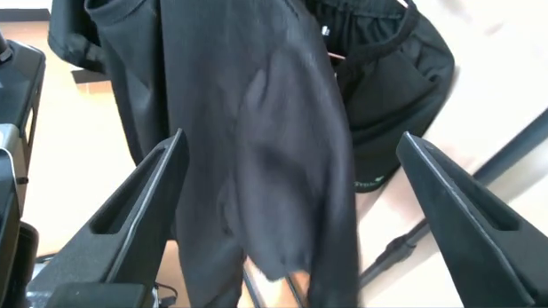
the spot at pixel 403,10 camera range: 46.4cm
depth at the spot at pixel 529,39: 41.3cm
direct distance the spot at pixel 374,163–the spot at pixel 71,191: 120.4cm
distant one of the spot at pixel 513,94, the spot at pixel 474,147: the spot at pixel 474,147
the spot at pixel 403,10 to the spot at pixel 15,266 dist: 70.2cm
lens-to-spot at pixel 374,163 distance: 65.0cm
